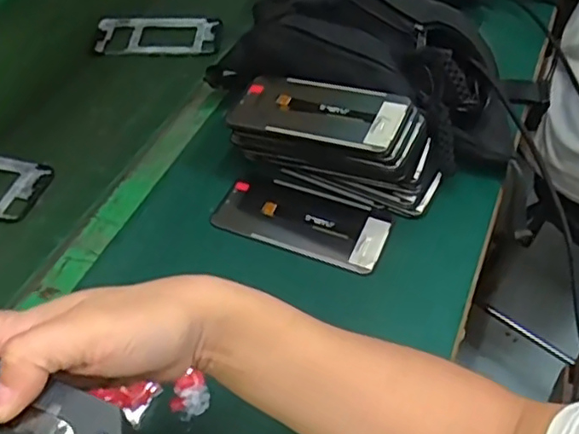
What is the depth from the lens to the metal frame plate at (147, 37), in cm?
77.2
